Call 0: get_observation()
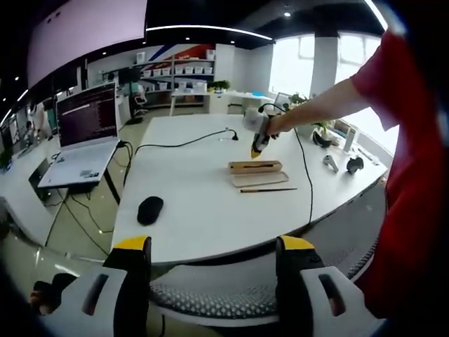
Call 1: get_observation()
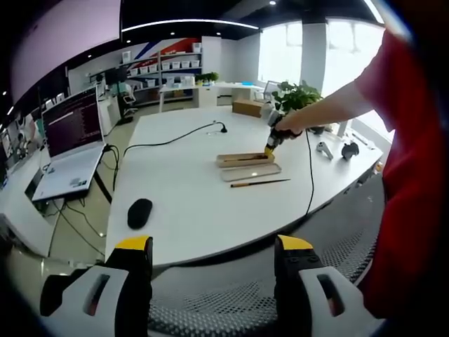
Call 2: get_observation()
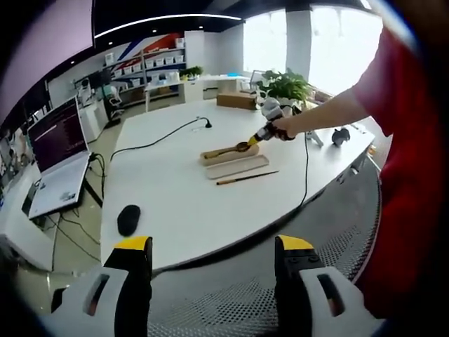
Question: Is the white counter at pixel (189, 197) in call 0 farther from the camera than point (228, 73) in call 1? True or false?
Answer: False.

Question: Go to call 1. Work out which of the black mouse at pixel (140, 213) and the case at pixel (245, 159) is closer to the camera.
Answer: The black mouse.

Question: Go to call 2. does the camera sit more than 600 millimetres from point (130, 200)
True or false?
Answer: False.

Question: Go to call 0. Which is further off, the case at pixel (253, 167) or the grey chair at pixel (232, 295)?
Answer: The case.

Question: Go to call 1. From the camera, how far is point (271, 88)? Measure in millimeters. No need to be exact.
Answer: 2866 millimetres.

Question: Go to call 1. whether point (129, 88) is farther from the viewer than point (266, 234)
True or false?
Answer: True.

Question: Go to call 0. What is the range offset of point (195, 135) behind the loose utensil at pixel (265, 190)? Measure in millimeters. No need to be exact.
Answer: 355 millimetres.

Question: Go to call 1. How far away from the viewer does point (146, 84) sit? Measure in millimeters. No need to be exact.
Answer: 4468 millimetres.

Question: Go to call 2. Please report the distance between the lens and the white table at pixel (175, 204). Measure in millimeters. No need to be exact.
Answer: 410 millimetres.

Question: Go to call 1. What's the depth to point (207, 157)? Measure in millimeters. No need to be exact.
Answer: 607 millimetres.

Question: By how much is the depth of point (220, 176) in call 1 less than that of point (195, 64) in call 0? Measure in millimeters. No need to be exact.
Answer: 4108 millimetres.

